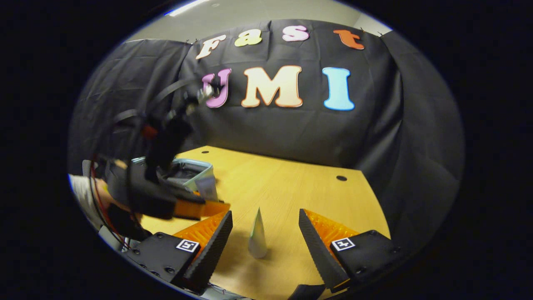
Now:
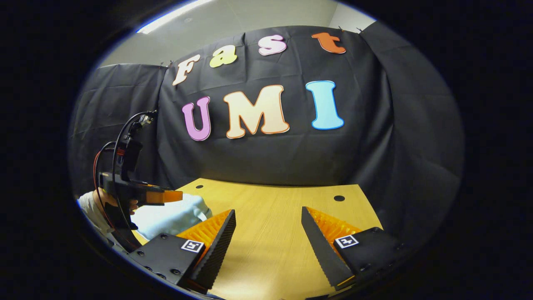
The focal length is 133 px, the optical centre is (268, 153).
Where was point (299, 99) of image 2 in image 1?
[315, 80]
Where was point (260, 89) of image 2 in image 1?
[279, 67]
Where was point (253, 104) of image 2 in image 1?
[271, 79]
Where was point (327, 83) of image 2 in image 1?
[343, 70]
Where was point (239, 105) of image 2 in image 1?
[257, 78]
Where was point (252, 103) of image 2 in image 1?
[270, 78]
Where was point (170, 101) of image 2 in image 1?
[191, 72]
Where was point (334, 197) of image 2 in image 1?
[337, 177]
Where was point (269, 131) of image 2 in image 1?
[283, 104]
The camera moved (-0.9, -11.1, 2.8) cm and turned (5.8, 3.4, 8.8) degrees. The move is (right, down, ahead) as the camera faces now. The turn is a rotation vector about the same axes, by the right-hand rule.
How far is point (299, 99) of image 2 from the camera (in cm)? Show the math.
Match in image 1: (315, 80)
Lens distortion: too large to triangulate
Depth by eye: about 64.7 cm
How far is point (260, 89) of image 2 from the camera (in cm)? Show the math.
Match in image 1: (279, 67)
Lens distortion: too large to triangulate
Depth by eye: about 68.3 cm
